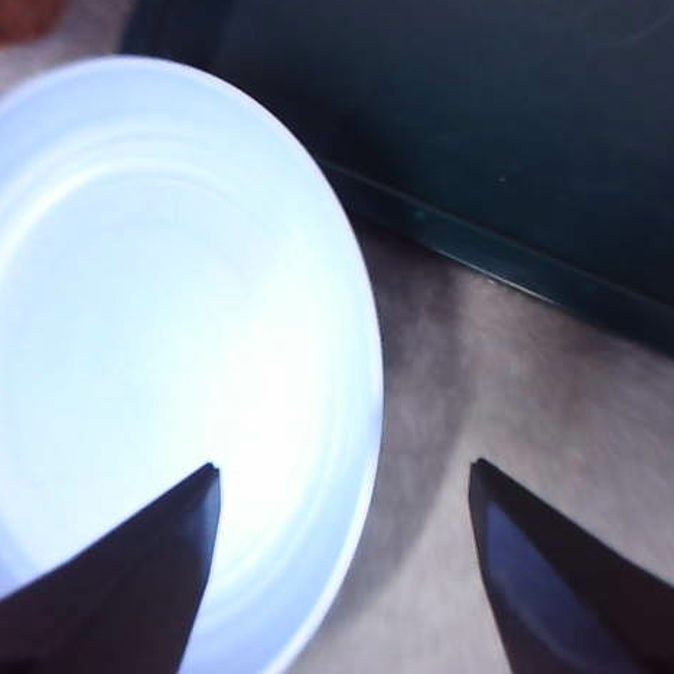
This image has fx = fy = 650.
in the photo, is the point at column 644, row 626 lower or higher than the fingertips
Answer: lower
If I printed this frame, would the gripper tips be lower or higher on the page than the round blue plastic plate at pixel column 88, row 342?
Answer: lower
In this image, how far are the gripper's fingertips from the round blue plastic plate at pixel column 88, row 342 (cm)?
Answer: 14 cm
